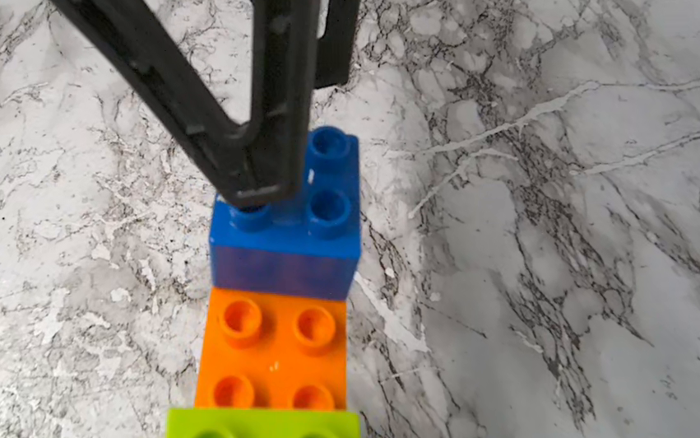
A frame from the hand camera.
how far is pixel (116, 140) from pixel (579, 377) in real life
In cm, please. Format: JSON
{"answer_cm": 26.4}

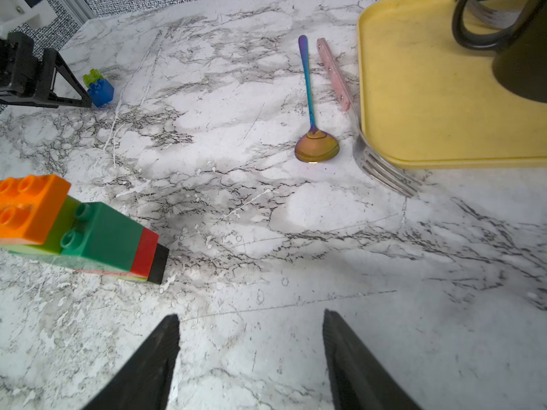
how far is pixel (59, 384) from pixel (124, 247) in real life
In cm, please. Format: JSON
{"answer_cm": 15.2}

